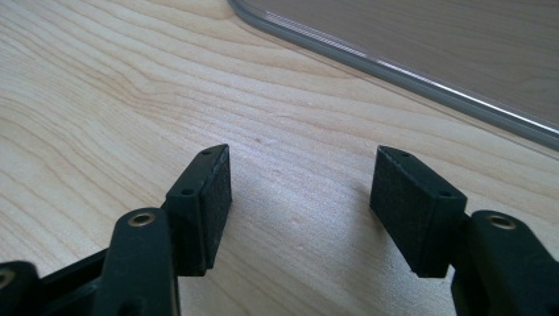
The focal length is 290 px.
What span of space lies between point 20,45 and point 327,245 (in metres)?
0.182

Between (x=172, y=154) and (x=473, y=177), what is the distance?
12.1 centimetres

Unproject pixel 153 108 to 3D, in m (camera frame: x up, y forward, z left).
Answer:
(0.022, 0.128, 0.056)

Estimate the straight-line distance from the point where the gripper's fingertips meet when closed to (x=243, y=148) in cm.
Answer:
2.6

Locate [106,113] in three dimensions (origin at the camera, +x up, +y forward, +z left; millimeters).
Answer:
(20, 127, 77)

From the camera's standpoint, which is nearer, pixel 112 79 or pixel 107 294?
pixel 107 294

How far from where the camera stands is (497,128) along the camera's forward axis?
12.4cm

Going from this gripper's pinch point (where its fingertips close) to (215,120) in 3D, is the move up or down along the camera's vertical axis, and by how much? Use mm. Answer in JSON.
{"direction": "up", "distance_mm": 23}

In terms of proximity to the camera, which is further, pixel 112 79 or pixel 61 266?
pixel 112 79

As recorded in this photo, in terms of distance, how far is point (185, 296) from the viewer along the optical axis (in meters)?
0.091

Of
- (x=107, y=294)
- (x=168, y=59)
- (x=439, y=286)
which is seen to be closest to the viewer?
(x=107, y=294)

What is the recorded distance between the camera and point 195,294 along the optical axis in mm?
91

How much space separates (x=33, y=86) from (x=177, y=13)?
80 millimetres

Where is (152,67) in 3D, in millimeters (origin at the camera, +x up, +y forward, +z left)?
(44, 141, 63)

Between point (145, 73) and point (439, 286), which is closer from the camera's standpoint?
point (439, 286)

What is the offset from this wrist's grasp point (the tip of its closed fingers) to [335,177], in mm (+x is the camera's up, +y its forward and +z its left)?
(-1, -1, -13)

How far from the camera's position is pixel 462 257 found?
6.1cm

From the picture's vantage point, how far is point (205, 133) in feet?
0.399

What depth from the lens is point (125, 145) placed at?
119 millimetres

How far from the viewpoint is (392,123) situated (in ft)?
0.409

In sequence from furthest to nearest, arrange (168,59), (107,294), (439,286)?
(168,59) > (439,286) > (107,294)

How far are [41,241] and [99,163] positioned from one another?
0.107ft

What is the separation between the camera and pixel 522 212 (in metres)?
0.105

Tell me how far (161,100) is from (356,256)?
105 millimetres

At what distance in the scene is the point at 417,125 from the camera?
124 mm

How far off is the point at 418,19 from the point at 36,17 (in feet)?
0.702

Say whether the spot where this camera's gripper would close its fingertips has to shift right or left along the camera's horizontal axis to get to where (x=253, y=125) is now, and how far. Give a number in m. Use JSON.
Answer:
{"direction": "left", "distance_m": 0.020}
